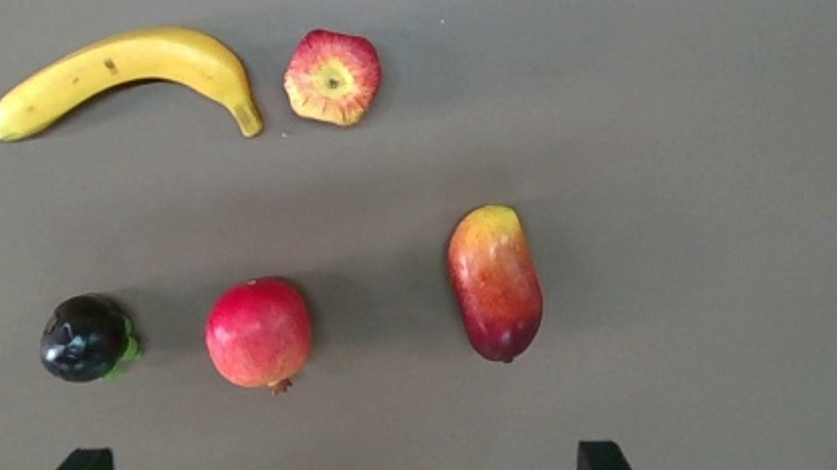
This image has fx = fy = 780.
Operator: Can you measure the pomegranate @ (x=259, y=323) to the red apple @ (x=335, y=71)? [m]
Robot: It comes to 0.189 m.
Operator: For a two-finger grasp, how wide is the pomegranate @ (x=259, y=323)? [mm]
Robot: 74 mm wide.
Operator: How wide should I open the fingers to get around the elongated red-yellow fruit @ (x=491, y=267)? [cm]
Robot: It measures about 6.2 cm.
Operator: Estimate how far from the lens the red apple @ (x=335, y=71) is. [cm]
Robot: Around 52.4 cm.
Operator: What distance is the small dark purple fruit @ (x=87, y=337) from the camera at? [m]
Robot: Approximately 0.566 m.
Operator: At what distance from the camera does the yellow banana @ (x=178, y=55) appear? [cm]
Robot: Depth: 54.0 cm.
